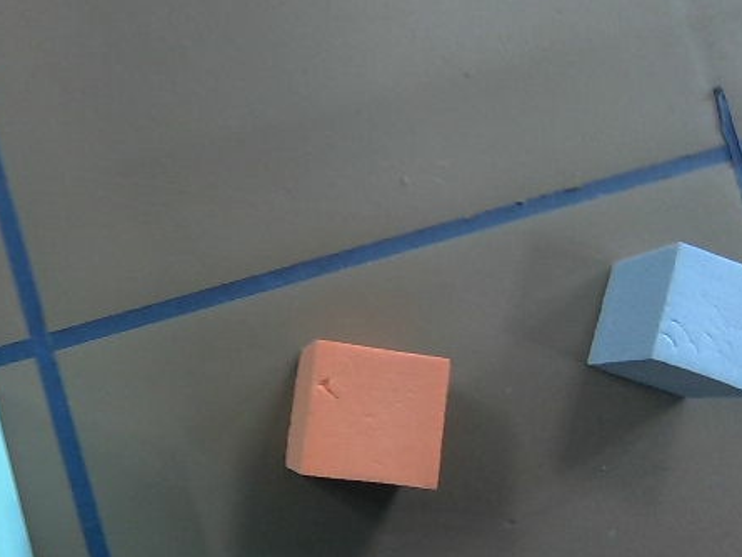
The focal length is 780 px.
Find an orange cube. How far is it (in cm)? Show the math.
Pixel: (369, 406)
Opposite edges: (361, 481), (376, 348)
Size in pixels = √((376 - 361)² + (481 - 348)²) = 134 px
Actual size ≈ 5.9 cm
Distance from the camera = focal length × actual size / size in pixels = 780 × 5.9 / 134 = 34.3 cm
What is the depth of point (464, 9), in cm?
43.5
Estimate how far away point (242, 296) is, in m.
0.404
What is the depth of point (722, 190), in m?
0.442
